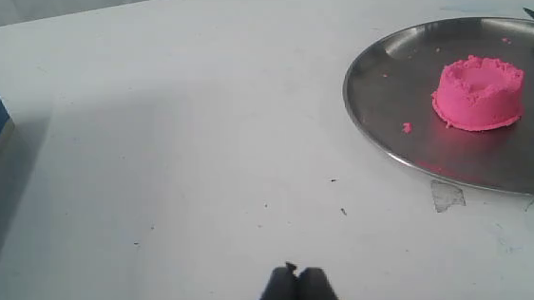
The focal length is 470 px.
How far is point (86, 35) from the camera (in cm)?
60.2
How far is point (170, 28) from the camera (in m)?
0.60
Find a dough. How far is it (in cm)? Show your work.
Pixel: (476, 93)
Edge pixels: (476, 131), (479, 57)
Size in pixels = √((479 − 476)² + (131 − 57)²) = 74 px
Actual size ≈ 6.1 cm
Depth = focal length × actual size ÷ size in pixels = 470 × 6.1 ÷ 74 = 38.7 cm
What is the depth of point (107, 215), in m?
0.34
